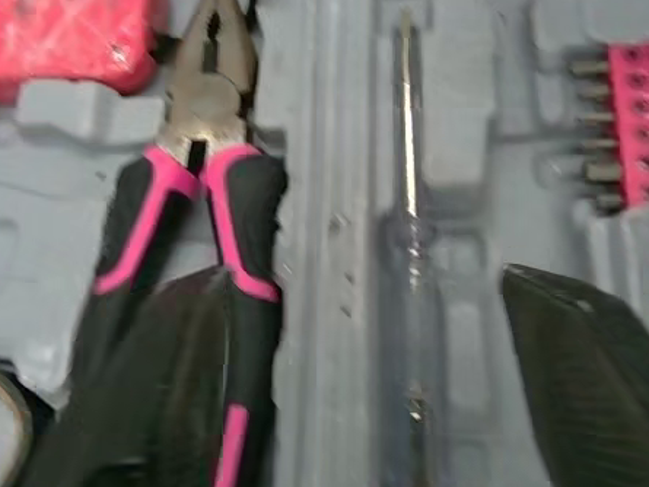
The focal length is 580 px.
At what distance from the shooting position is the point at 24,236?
6.63 inches

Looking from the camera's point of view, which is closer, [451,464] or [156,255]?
[451,464]

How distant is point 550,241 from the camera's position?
0.484 feet

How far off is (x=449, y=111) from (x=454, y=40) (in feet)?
0.073

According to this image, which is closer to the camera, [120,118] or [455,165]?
[455,165]

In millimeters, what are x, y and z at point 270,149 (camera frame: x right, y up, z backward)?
(-15, 26, -160)

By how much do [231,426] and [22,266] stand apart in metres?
0.082

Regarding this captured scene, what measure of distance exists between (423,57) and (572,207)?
2.20 inches

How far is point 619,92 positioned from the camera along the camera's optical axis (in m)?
0.144

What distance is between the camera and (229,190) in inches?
5.81

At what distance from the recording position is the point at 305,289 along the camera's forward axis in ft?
0.451

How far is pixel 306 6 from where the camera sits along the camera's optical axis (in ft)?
0.534

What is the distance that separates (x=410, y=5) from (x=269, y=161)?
0.064m

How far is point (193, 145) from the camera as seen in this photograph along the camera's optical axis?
15.8cm

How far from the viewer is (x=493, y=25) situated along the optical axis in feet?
0.511

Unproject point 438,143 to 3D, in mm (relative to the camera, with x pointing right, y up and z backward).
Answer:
(29, 26, -146)

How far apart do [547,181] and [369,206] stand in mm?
50

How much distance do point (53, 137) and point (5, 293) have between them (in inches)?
1.89

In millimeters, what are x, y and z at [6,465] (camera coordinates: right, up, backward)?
(-78, -55, -140)

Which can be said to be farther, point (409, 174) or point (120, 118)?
point (120, 118)

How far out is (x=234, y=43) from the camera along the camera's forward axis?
0.166 metres
